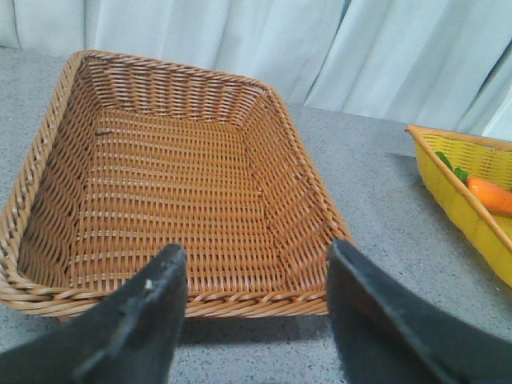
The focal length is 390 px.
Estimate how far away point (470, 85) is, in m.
0.723
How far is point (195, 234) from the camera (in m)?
0.346
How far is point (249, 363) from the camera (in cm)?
28.3
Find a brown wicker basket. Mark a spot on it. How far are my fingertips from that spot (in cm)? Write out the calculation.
Where the fingertips would meet: pixel (255, 288), depth ≈ 11.6 cm
Brown wicker basket: pixel (48, 201), depth ≈ 28.6 cm
Ahead = object depth - fingertip depth = 28.6 - 11.6 = 17.0 cm
Right of the fingertips ≈ -14.9 cm
Down from the fingertips ≈ -1.5 cm
Total distance = √(ahead² + right² + down²) = √(17.0² + (-14.9)² + (-1.5)²) = 22.7 cm
